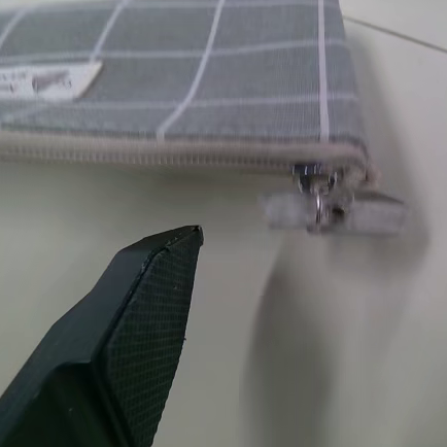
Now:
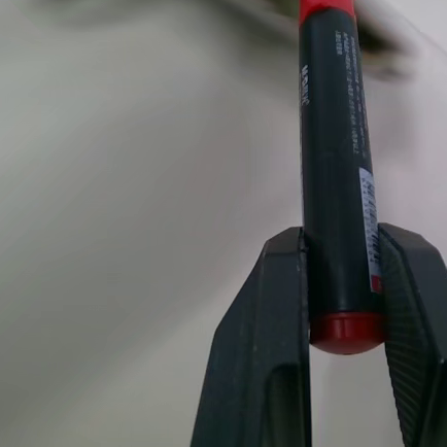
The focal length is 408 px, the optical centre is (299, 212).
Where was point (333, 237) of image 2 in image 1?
moved
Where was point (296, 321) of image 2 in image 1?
on the gripper
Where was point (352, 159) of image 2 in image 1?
moved
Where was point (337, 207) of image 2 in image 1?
moved
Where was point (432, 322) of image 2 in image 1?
on the gripper
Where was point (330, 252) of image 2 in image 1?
moved
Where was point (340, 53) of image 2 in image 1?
moved
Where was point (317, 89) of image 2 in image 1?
moved
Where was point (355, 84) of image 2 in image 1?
moved
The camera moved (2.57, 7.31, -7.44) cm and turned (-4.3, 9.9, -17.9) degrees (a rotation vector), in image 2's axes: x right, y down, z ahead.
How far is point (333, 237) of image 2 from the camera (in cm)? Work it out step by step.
Same point in image 1: it moved, so can't triangulate
Depth ≈ 8.8 cm
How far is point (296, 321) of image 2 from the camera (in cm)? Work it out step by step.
Same point in image 1: it moves with the camera, so can't triangulate
Depth ≈ 6.2 cm
